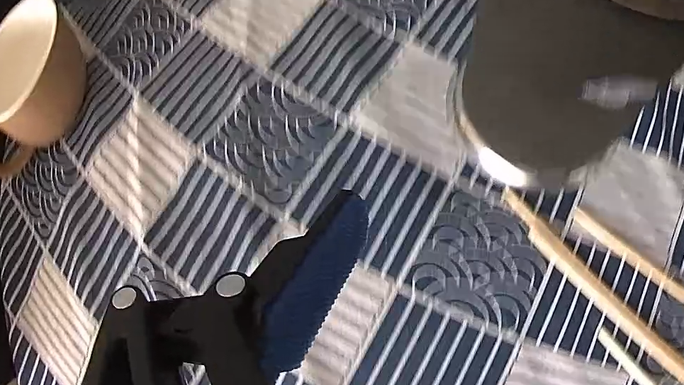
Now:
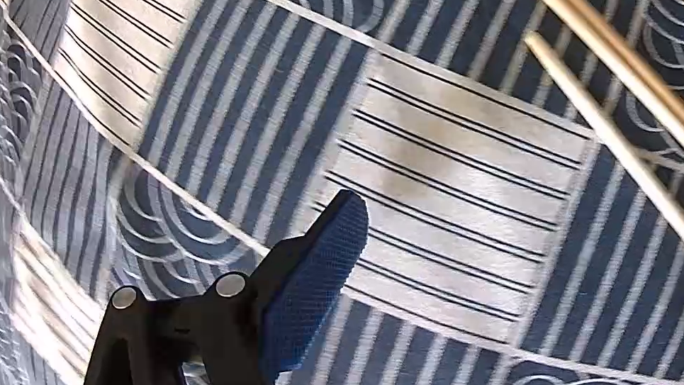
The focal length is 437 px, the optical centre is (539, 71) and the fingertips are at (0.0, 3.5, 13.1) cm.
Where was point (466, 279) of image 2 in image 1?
out of view
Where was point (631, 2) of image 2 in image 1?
[649, 306]
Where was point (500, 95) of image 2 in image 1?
[584, 364]
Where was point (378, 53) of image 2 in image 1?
[518, 347]
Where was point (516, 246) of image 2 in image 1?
out of view
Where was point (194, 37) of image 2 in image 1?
[387, 330]
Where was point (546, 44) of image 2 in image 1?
[607, 334]
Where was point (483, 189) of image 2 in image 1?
out of view
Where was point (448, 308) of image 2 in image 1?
out of view
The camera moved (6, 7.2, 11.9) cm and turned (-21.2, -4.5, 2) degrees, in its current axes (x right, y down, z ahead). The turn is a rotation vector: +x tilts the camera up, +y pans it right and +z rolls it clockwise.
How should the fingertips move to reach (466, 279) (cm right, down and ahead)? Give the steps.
Match in image 1: out of view, so can't triangulate
Depth by eye: about 11.7 cm
Right of the camera: about -2.1 cm
Down from the camera: about 6.1 cm
Offset = (right, down, depth) - fingertips = (-2.1, 6.1, 11.7) - (0.0, 3.5, 13.1) = (-2.1, 2.6, -1.4) cm
Is that point where the fingertips would close? no
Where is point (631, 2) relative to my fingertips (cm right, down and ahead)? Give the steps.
Match in image 1: (649, 306)
Lens distortion: too large to triangulate
Depth by eye: about 14.7 cm
Right of the camera = (x - centre x) * depth / focal length = (631 - 539) * 14.7 / 437 = 3.1 cm
Down from the camera = (y - centre y) * depth / focal length = (2 - 71) * 14.7 / 437 = -2.3 cm
Offset = (right, down, depth) - fingertips = (3.1, -2.3, 14.7) - (0.0, 3.5, 13.1) = (3.1, -5.8, 1.6) cm
Is that point where the fingertips would close? no
